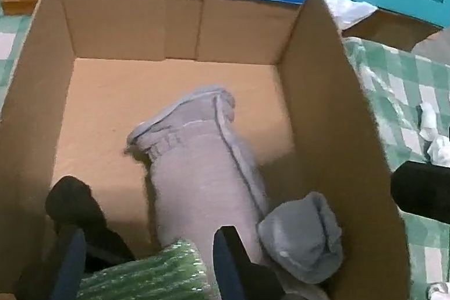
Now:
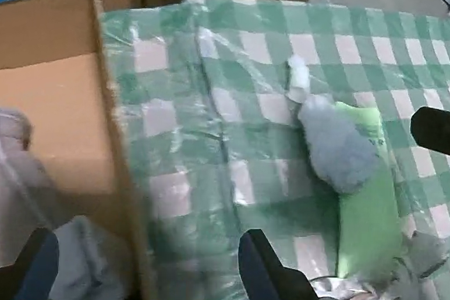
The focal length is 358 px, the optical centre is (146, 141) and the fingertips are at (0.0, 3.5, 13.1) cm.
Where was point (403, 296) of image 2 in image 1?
out of view
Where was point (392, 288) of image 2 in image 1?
out of view
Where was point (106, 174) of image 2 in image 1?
[296, 169]
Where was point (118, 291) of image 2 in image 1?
[338, 261]
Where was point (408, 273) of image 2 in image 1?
out of view
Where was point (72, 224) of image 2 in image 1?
[308, 199]
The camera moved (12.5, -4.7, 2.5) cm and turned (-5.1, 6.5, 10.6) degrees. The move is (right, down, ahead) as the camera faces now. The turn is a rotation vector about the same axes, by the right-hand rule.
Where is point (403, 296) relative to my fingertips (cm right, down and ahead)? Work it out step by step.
Same point in image 1: out of view, so can't triangulate
Depth ≈ 20.1 cm
Right of the camera ≈ 19.5 cm
Down from the camera ≈ 11.8 cm
From the fingertips = (right, down, depth) - fingertips = (19.5, 11.8, 20.1) - (0.0, 3.5, 13.1) = (19.5, 8.3, 7.0) cm
If I closed now, would that point be between the fingertips? no
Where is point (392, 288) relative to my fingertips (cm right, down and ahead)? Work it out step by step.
Same point in image 1: out of view, so can't triangulate
Depth ≈ 20.7 cm
Right of the camera ≈ 18.6 cm
Down from the camera ≈ 11.1 cm
From the fingertips = (right, down, depth) - fingertips = (18.6, 11.1, 20.7) - (0.0, 3.5, 13.1) = (18.6, 7.6, 7.6) cm
If I closed now, would that point be between the fingertips? no
